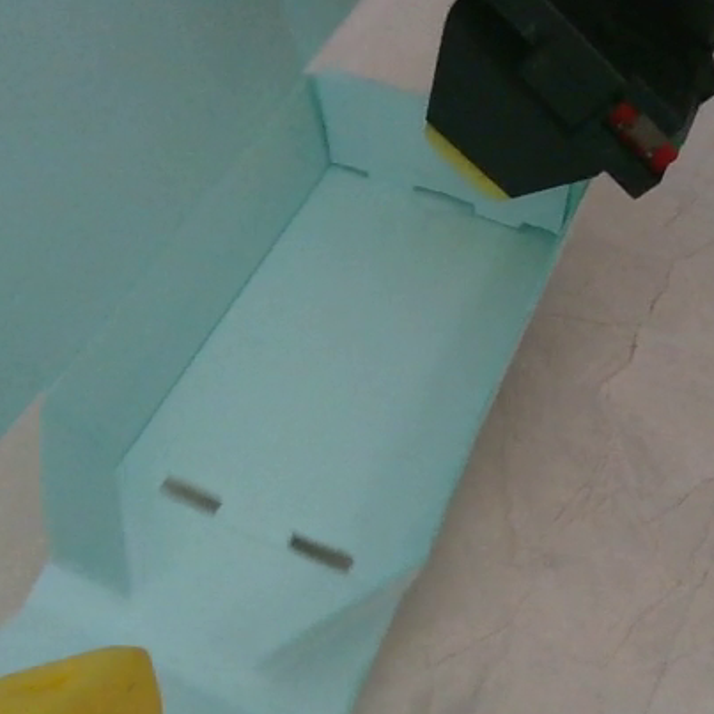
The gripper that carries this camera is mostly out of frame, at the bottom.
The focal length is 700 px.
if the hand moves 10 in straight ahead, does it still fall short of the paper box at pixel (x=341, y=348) No.
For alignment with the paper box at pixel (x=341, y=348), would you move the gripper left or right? Left.
